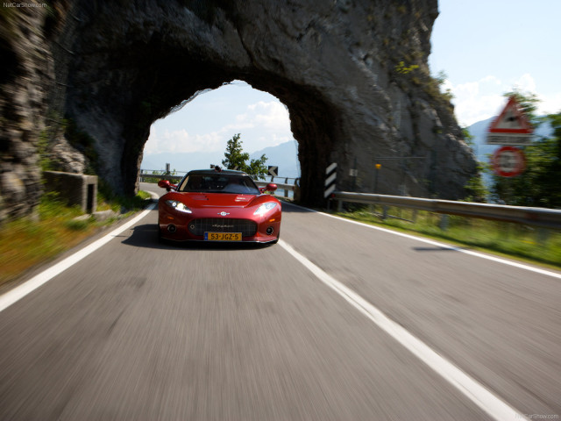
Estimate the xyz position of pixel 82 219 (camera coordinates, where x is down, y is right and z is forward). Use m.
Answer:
(0.17, -3.70, 8.73)

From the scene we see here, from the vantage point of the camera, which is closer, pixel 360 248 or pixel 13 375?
pixel 13 375

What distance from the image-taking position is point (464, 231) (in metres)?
10.6

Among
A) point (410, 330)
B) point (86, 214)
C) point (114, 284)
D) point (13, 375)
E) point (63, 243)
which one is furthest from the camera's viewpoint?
point (86, 214)

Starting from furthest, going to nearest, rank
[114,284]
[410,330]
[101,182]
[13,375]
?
[101,182] → [114,284] → [410,330] → [13,375]

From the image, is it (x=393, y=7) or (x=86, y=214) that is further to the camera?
(x=393, y=7)

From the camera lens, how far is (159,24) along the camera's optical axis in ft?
55.3

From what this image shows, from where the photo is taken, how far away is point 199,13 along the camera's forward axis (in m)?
17.8

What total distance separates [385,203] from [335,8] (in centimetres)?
1113

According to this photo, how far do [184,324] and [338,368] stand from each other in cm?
128

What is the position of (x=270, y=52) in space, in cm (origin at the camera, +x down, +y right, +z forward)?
(-650, -41, 1916)

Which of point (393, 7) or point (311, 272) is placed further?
point (393, 7)

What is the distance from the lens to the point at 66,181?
379 inches

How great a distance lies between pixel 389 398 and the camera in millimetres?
2412

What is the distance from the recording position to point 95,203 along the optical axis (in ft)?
32.7

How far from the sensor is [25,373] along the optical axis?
2.54 m

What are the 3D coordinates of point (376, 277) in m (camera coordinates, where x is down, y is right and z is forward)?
(0.78, 1.12, 5.44)

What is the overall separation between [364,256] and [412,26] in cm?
2066

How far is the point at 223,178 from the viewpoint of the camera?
879 cm

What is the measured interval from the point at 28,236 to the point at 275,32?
15.5 metres

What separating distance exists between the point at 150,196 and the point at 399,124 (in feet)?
39.9

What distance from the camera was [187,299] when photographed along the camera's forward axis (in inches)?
166

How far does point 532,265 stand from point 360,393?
5282mm
